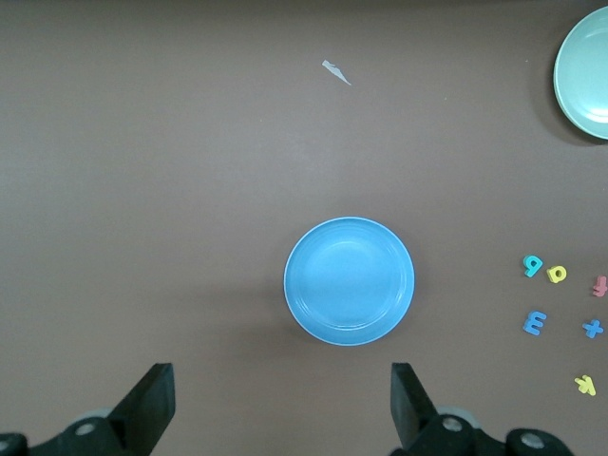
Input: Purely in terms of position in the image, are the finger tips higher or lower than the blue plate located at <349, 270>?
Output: Lower.
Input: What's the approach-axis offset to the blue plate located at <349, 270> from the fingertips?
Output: Roughly 16.0 in.
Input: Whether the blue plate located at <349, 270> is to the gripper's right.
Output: Yes
